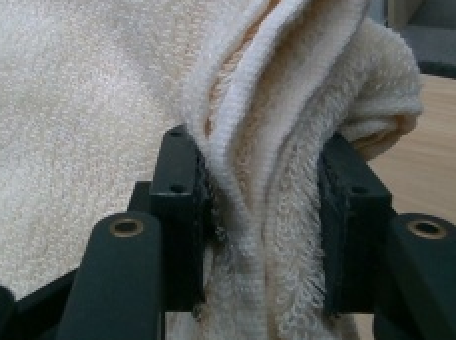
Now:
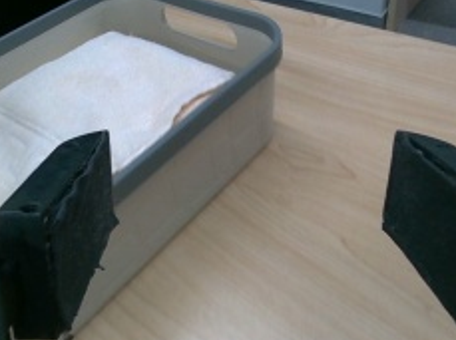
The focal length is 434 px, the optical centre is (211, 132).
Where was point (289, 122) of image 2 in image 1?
hidden
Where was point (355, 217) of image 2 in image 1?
hidden
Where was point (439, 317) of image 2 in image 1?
hidden
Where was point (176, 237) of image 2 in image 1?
hidden
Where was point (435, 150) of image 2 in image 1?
on the gripper
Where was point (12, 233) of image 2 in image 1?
on the gripper
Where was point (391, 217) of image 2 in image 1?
on the gripper
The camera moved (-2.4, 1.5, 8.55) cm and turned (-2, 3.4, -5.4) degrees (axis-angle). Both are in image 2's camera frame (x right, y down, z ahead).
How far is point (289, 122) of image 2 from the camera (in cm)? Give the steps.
In image 1: hidden, so can't triangulate
Depth by eye ≈ 34.4 cm
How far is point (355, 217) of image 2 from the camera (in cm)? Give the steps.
In image 1: hidden, so can't triangulate
Depth by eye ≈ 27.1 cm
